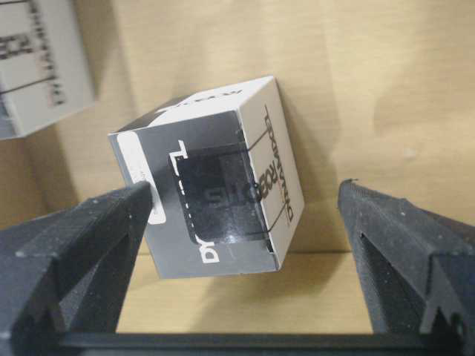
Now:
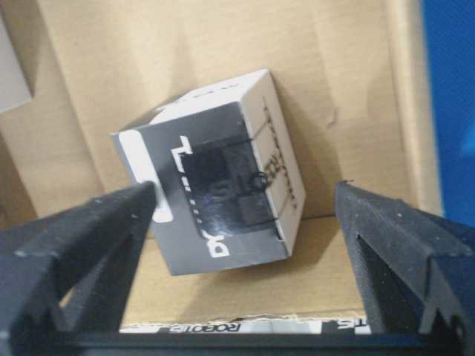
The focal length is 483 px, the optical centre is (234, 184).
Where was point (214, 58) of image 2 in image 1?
[222, 61]
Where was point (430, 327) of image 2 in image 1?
on the gripper
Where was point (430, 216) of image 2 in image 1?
on the gripper
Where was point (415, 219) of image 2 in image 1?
on the gripper
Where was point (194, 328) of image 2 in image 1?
hidden
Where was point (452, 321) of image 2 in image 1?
on the gripper
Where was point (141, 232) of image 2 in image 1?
on the gripper
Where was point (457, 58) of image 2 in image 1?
out of view
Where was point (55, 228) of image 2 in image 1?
on the gripper
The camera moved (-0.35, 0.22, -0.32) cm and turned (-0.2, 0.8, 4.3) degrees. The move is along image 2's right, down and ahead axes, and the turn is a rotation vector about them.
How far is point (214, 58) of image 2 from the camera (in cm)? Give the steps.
Match in image 1: (222, 61)
Lens distortion: small
Corrected for the turn = (222, 61) rotated by (0.2, -0.8, -4.3) degrees = (206, 61)
Parallax in x = 206 - 214 = -8 px, too small to triangulate
Depth by eye ≈ 19.7 cm
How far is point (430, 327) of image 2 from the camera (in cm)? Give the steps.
Match in image 1: it moves with the camera, so can't triangulate
Depth by eye ≈ 9.3 cm
